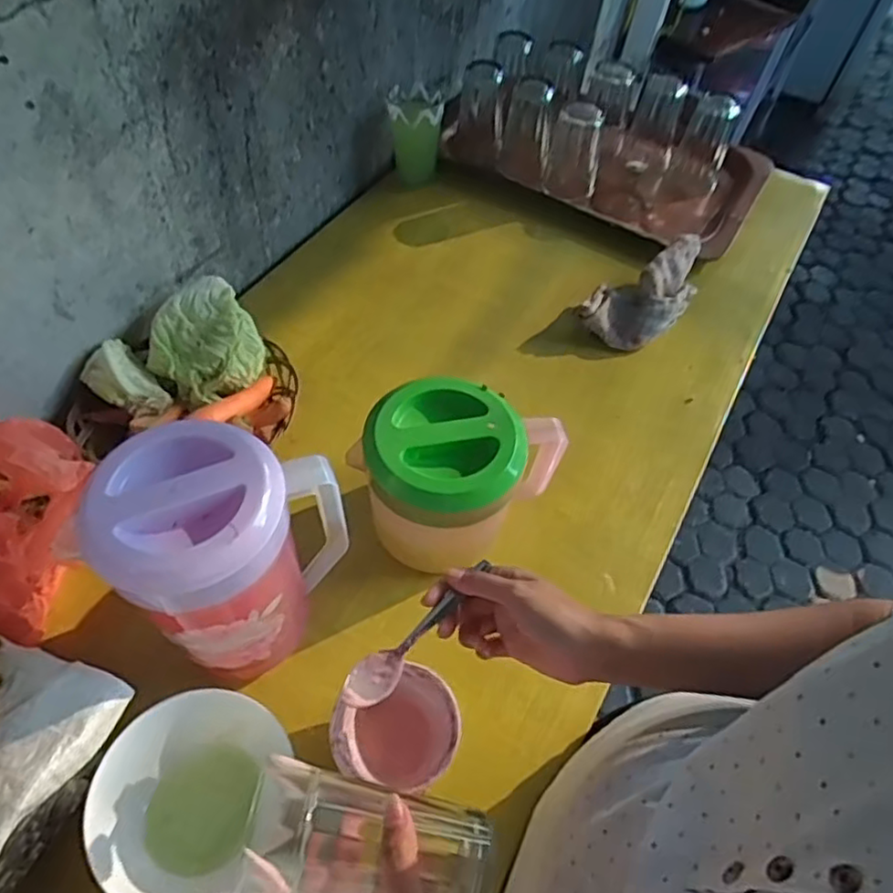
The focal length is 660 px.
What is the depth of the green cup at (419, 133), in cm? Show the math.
Opposite edges: (413, 84), (425, 181)
Physical size: about 14.3 cm
Size in pixels = sqrt((425 - 413)^2 + (181 - 84)^2) = 98 px
Distance = focal length * physical size / size in pixels = 660 * 14.3 / 98 = 96.3 cm
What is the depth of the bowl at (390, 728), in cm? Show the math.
Opposite edges: (329, 727), (462, 727)
Physical size: about 10.7 cm
Size in pixels = 462 - 329 = 133 px
Distance = focal length * physical size / size in pixels = 660 * 10.7 / 133 = 53.1 cm
